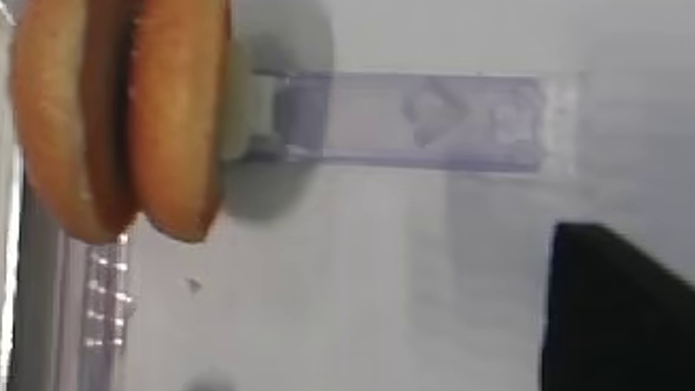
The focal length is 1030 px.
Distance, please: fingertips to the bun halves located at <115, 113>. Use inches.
Estimated at 7.2in.
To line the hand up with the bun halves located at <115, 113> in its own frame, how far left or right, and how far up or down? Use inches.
Move the gripper 1.6in left and 2.1in down.
